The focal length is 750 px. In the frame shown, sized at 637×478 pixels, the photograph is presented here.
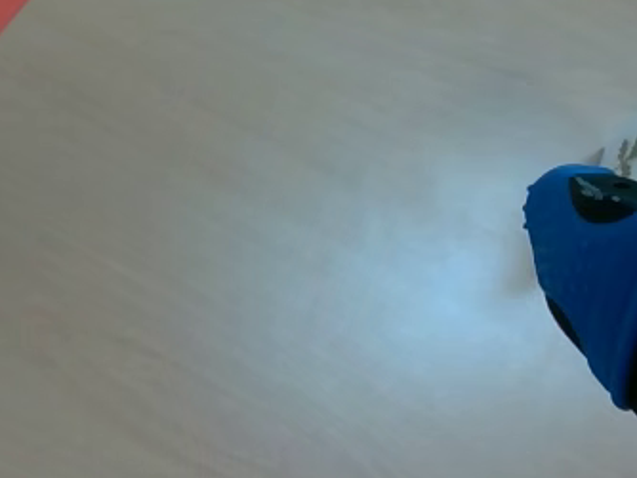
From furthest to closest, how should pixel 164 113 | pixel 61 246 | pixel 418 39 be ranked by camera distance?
pixel 418 39 > pixel 164 113 > pixel 61 246

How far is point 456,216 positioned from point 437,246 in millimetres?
19

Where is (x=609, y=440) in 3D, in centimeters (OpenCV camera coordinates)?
(12.2, 8.5, 32.5)

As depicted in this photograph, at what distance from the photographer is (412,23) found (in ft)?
1.277

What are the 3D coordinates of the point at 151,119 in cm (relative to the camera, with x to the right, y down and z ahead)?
(-7.9, -5.7, 34.8)

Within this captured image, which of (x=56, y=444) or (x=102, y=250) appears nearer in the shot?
(x=56, y=444)

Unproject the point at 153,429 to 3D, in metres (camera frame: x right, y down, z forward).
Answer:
(-0.065, 0.075, 0.300)

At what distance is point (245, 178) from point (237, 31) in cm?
8.3

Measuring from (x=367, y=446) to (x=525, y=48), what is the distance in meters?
0.223

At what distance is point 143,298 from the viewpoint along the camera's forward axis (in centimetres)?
31.8

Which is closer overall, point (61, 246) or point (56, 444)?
point (56, 444)

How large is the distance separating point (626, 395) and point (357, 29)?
0.312 m

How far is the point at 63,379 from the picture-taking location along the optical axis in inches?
11.88

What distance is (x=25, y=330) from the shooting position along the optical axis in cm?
30.6

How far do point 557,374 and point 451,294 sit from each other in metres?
0.056

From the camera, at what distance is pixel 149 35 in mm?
365

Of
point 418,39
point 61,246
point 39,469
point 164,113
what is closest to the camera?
point 39,469

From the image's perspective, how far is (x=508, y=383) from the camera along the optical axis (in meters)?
0.327

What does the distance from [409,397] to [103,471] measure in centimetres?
12.6

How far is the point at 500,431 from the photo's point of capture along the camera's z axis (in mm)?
319

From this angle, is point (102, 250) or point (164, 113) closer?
point (102, 250)

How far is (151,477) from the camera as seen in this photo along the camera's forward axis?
294 millimetres

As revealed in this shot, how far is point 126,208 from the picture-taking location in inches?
13.03
